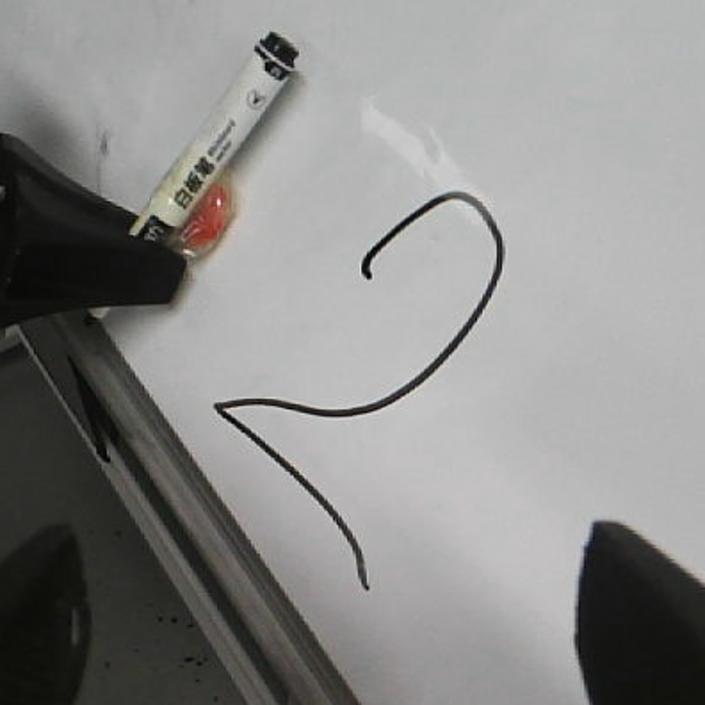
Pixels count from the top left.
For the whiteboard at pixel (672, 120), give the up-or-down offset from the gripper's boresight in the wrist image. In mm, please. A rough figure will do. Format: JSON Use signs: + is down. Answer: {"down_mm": -44}
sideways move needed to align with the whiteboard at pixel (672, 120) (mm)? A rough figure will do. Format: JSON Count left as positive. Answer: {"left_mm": -95}
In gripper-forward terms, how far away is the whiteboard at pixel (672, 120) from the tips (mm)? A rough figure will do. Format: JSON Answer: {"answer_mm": 158}
